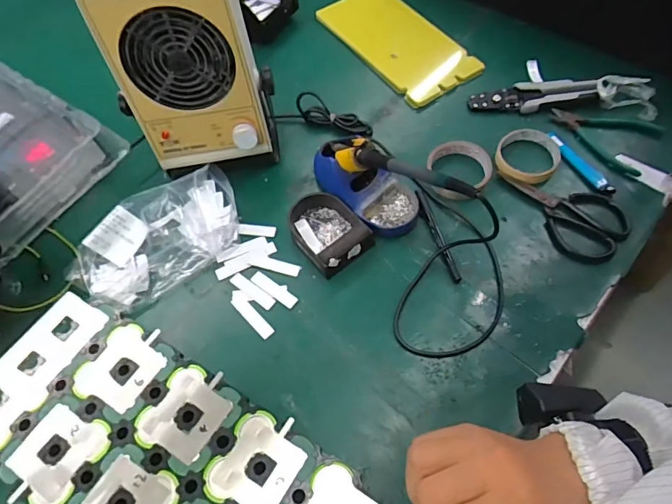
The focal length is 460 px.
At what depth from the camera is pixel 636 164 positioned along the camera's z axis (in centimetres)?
58.3

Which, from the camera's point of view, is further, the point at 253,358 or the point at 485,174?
the point at 485,174

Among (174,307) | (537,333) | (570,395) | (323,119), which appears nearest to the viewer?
(570,395)

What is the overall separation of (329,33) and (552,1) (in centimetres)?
34.3

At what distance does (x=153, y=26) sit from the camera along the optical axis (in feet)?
1.582

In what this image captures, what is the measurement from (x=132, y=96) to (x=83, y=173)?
0.099m

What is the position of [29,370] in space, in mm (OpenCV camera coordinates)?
(-245, 95, 393)

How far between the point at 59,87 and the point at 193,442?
83.5cm

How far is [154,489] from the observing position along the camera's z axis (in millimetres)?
339

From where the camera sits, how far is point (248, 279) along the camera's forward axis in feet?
1.870

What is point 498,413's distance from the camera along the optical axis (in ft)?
1.521

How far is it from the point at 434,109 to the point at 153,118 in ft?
1.240

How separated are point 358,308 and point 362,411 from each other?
0.115 meters

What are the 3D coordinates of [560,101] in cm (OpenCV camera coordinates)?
(32.6, -21.7, 64.6)

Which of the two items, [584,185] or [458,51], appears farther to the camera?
[458,51]

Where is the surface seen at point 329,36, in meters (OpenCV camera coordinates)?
(-0.008, -0.353, 0.761)

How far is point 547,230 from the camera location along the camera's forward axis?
0.558 meters

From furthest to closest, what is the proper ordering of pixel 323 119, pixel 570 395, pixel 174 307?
pixel 323 119 → pixel 174 307 → pixel 570 395

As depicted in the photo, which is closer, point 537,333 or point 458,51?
point 537,333

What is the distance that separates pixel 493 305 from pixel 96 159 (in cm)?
46.8

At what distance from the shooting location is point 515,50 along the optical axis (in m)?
0.691

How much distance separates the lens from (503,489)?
255 mm

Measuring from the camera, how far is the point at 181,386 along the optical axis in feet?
1.222
